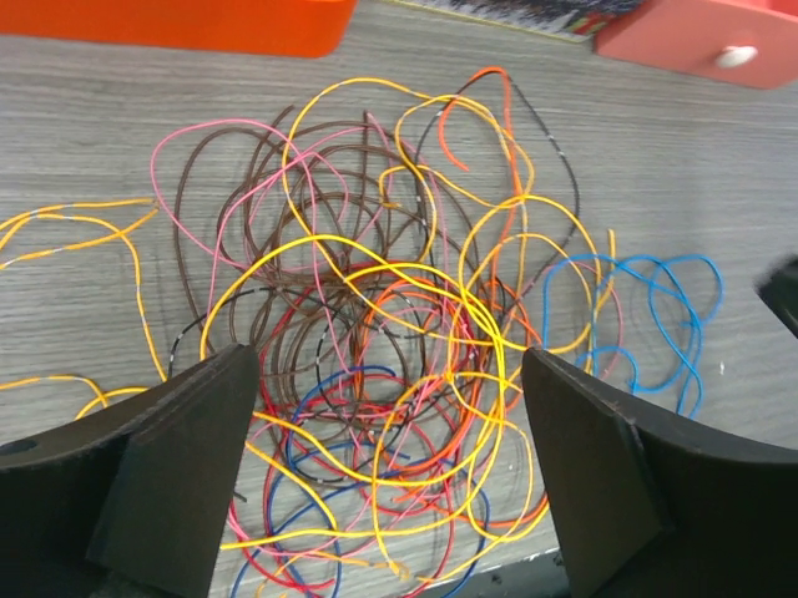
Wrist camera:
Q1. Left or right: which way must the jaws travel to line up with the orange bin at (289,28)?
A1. left

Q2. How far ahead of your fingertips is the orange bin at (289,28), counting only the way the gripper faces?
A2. 17.0 centimetres

